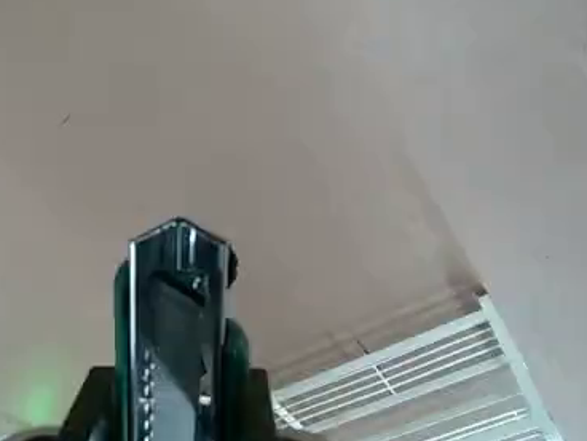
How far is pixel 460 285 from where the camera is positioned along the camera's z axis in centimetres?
70.1

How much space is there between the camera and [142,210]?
0.563 m

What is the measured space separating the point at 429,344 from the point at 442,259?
5.46 inches

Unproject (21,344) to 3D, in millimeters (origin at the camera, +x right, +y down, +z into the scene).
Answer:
(-303, 139, 662)

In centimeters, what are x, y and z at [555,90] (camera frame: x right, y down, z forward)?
(21.9, -11.0, 54.8)

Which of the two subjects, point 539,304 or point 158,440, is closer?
point 158,440

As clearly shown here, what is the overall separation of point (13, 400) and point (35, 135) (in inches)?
15.66

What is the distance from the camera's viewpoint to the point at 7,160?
19.86 inches

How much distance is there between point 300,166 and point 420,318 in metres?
0.270

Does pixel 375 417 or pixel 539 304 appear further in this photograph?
pixel 375 417

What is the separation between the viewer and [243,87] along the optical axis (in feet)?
1.629

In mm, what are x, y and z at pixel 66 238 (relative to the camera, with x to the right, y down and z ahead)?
(-217, 18, 572)

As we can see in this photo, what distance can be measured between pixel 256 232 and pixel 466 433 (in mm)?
496

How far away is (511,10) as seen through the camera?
1.613 feet

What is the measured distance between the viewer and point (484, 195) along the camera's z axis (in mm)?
618

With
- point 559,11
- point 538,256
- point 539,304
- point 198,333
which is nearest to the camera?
point 198,333

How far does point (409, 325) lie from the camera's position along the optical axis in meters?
0.737

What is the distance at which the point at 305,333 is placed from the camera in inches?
28.33

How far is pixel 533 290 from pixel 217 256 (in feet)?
2.158

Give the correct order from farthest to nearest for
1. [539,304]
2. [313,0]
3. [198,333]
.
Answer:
[539,304]
[313,0]
[198,333]

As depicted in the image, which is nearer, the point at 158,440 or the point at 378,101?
the point at 158,440

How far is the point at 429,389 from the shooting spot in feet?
2.706

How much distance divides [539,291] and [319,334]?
0.248 metres
